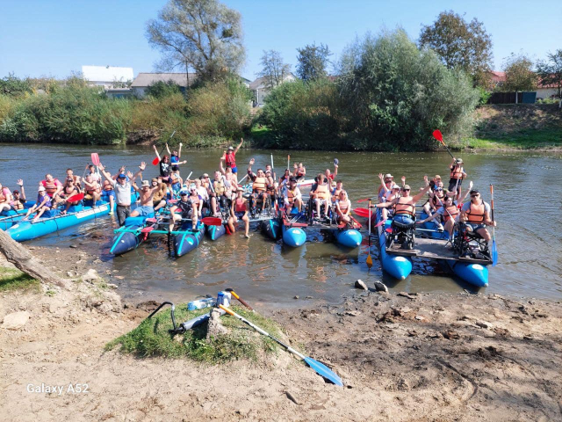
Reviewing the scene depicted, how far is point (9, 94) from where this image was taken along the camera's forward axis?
5469 cm

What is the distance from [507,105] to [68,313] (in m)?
39.5

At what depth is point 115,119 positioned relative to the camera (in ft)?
128

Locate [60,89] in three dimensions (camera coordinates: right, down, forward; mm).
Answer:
(-21733, -11968, 41969)

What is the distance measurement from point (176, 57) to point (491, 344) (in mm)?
43687

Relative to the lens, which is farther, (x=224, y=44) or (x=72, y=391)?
(x=224, y=44)

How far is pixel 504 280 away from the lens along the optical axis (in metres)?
8.45

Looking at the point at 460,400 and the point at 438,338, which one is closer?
the point at 460,400

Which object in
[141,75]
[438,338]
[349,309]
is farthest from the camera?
[141,75]

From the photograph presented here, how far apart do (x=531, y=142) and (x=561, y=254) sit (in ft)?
81.4

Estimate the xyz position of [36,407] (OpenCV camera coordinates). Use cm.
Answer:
(-222, 178, 388)

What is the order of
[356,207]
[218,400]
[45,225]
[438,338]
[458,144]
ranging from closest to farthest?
[218,400], [438,338], [45,225], [356,207], [458,144]

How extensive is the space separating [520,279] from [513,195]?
949 centimetres

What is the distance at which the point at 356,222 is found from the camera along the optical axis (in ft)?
35.5

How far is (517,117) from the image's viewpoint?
34688mm

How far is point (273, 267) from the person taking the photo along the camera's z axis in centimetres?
928

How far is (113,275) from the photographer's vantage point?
877 centimetres

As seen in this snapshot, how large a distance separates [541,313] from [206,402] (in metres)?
5.58

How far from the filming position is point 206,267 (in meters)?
9.23

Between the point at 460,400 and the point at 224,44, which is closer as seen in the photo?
the point at 460,400

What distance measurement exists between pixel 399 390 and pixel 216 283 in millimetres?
4693

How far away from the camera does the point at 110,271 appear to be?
901 cm

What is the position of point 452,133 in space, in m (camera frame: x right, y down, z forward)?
(12.14, -5.50, 30.16)
